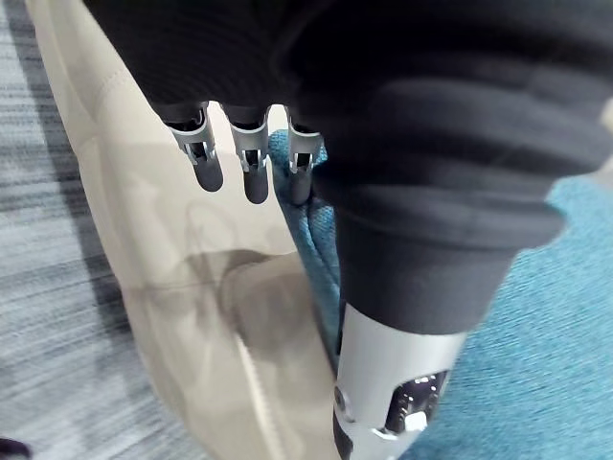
The camera sees the spot at pixel column 68, row 214 at a depth of 0.499 m.
The distance from the camera to the spot at pixel column 486, row 290 is 0.064 m.
Between the spot at pixel column 85, row 351 and the spot at pixel column 410, row 169, the one lying at greater depth is the spot at pixel column 85, row 351.
The photo places the spot at pixel column 554, row 245 at a depth of 0.119 m.
In this image, the depth of the spot at pixel column 212, row 88 is roughly 0.080 m.
